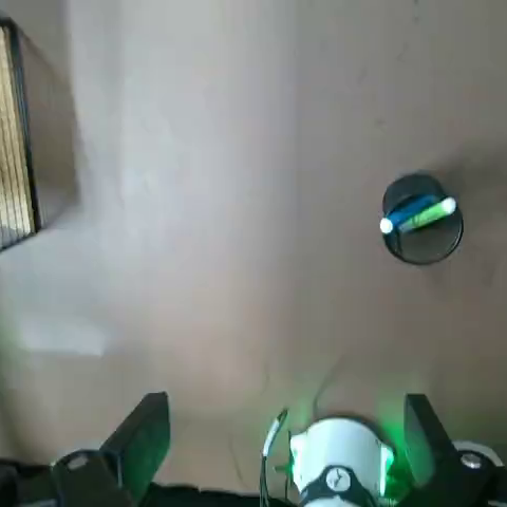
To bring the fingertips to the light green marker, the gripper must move 14.8 cm to the right, 6.9 cm up and 29.9 cm forward.
